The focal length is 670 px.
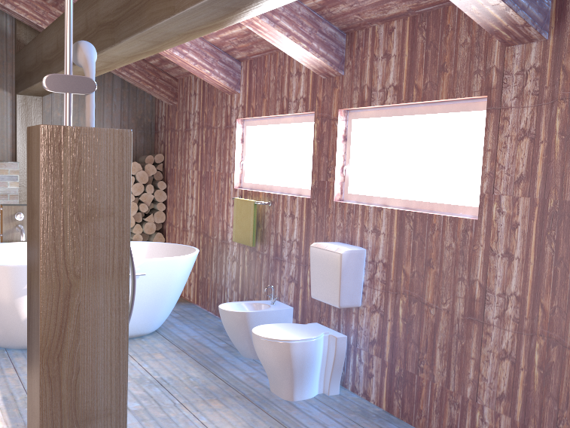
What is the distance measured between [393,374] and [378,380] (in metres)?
0.15

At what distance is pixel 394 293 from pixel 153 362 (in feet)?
5.88

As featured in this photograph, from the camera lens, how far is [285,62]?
4.90 m

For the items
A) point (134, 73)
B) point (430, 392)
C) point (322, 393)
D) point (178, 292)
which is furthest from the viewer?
point (134, 73)

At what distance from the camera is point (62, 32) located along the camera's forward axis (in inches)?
185

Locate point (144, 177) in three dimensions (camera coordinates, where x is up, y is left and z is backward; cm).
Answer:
(39, 150, -705)

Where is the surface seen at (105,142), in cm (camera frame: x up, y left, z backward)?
(20, 51, -188)

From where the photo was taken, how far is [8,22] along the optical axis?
671cm

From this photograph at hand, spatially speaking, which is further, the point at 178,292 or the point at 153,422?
the point at 178,292

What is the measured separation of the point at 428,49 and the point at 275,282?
2.18 m

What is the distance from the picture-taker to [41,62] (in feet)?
17.9

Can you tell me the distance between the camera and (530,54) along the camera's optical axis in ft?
9.77

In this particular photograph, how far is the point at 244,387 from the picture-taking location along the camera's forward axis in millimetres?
4111

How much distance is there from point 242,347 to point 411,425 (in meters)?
1.44

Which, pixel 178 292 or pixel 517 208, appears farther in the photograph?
pixel 178 292

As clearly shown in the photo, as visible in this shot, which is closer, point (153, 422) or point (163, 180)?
point (153, 422)

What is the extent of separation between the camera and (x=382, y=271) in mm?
3884

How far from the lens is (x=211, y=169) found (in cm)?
612

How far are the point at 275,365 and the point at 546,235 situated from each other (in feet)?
5.61

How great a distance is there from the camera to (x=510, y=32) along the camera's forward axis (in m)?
2.96

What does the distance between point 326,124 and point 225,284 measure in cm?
203

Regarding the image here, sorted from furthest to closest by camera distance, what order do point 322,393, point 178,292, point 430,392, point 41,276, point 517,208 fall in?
1. point 178,292
2. point 322,393
3. point 430,392
4. point 517,208
5. point 41,276

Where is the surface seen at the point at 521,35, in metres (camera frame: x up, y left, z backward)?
(0.76, -1.01, -2.94)
